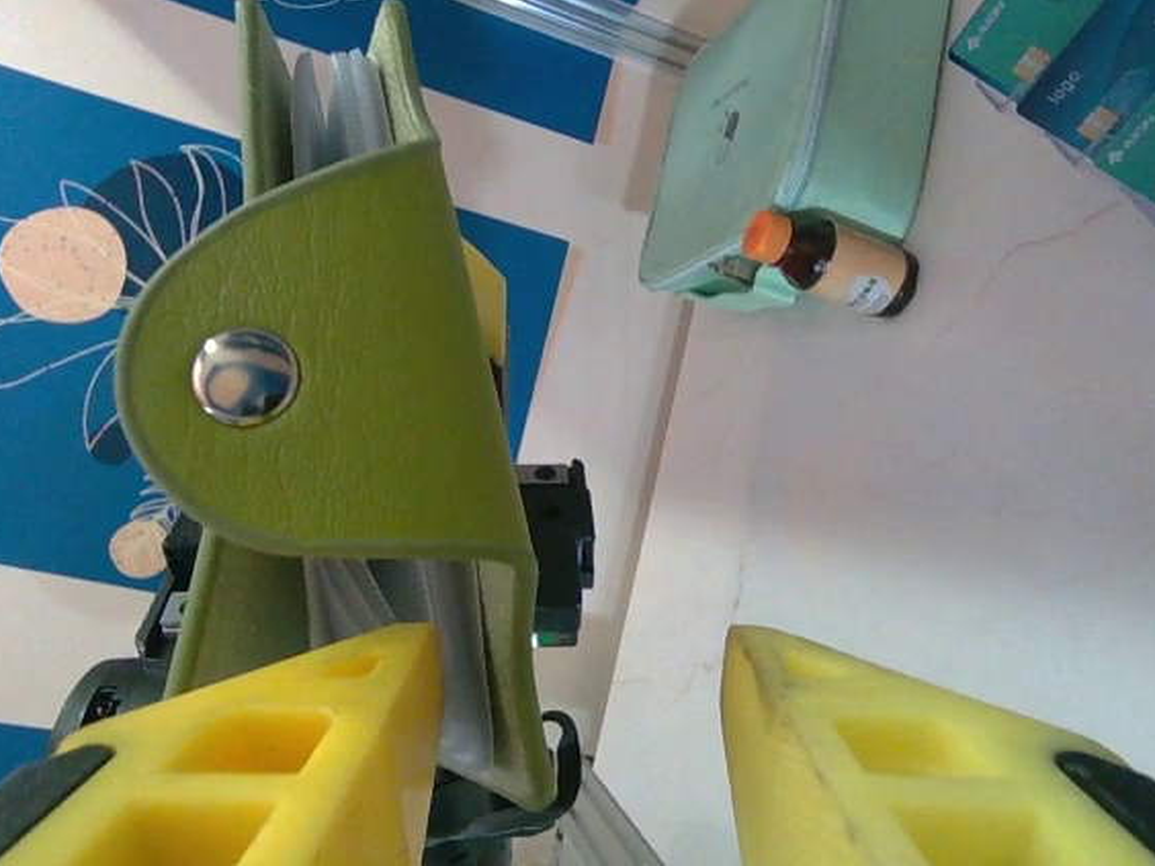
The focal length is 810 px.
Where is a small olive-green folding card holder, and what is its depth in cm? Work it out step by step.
Pixel: (345, 261)
Opposite edges: (128, 434), (494, 392)
Apparent span = √((494 − 128)² + (434 − 392)²) = 368 px
Actual span ≈ 3.6 cm
Depth = focal length × actual span / apparent span = 810 × 3.6 / 368 = 7.9 cm
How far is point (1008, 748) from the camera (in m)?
0.07
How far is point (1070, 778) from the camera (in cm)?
6.0
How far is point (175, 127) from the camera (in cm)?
72.8
